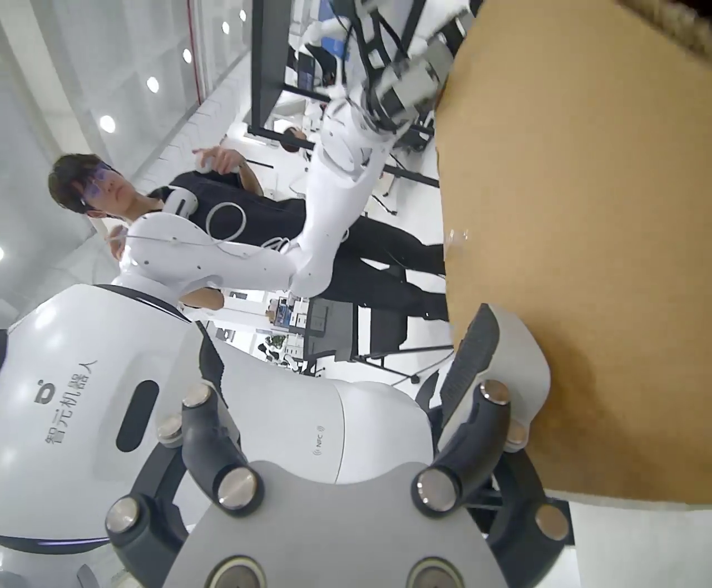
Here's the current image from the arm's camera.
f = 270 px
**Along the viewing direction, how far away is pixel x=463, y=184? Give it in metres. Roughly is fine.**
The depth is 0.17 meters.

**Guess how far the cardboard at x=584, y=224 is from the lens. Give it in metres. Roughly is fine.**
Approximately 0.09 meters.

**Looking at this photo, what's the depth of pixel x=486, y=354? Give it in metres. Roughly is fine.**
Depth: 0.08 meters.

